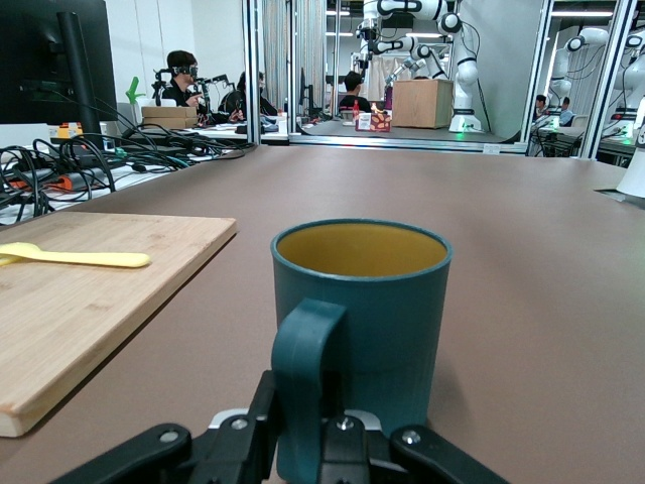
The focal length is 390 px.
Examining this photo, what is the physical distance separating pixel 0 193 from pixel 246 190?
0.367 m

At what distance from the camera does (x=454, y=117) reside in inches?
92.61

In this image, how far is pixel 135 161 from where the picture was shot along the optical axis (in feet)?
3.071

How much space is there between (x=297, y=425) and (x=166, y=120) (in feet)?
8.448

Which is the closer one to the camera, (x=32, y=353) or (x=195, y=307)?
(x=32, y=353)

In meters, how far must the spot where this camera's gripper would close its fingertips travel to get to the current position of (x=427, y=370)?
0.054

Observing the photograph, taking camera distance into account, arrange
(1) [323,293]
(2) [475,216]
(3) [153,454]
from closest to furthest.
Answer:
1. (3) [153,454]
2. (1) [323,293]
3. (2) [475,216]

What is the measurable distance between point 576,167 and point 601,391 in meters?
1.074

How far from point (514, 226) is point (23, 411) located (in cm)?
55.7

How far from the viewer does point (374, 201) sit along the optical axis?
673 millimetres

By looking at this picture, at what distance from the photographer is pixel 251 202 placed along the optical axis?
2.110ft

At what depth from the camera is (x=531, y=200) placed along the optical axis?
0.707 meters

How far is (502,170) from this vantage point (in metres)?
1.017

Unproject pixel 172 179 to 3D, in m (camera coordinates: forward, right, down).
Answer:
(0.808, -0.317, -0.138)

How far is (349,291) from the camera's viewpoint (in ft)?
0.427

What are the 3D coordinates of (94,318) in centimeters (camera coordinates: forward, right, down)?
(25.7, -15.3, 4.8)

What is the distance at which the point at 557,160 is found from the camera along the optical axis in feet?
4.010

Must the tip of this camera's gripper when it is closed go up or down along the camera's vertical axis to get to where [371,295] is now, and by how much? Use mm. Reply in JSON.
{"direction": "up", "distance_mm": 46}

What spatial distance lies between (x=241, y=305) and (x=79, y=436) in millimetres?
143

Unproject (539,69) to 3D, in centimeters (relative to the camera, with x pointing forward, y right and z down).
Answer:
(175.3, 97.0, -80.3)

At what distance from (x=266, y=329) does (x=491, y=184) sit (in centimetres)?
72.5

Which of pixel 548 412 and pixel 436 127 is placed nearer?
pixel 548 412

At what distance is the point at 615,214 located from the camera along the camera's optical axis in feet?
2.049

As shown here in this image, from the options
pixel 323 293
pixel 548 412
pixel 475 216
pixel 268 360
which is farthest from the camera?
pixel 475 216

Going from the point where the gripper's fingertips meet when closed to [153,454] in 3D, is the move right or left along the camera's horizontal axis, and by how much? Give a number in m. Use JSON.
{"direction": "left", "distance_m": 0.035}

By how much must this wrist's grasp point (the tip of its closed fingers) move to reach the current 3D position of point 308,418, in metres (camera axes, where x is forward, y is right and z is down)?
(-0.041, 0.005, -0.007)
